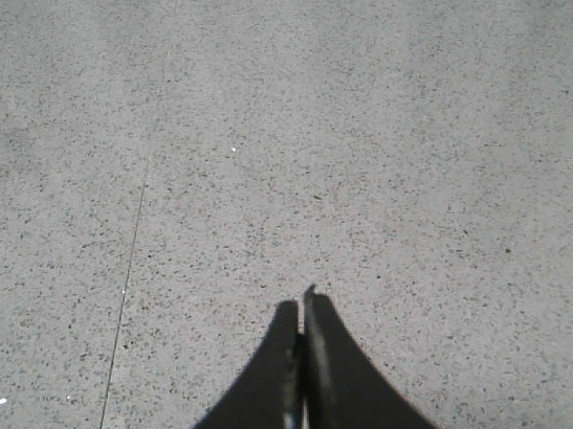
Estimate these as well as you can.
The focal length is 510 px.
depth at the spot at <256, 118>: 16.5 in.
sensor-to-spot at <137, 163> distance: 15.5 in.
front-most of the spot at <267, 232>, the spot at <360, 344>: The spot at <360, 344>.
